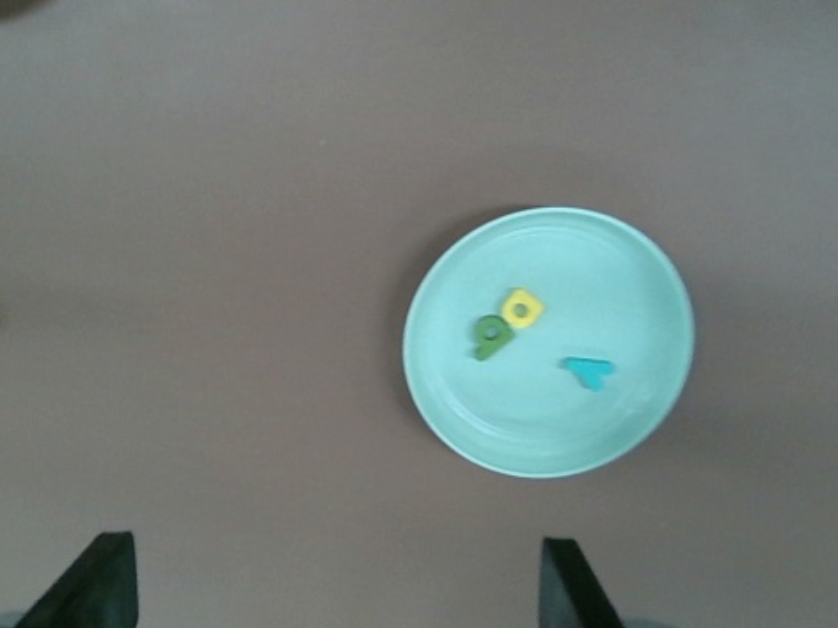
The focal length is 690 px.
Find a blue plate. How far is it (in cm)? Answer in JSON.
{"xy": [585, 380], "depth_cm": 50.2}
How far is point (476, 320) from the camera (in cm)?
49.2
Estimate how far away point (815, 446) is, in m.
0.520
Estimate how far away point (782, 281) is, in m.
0.486
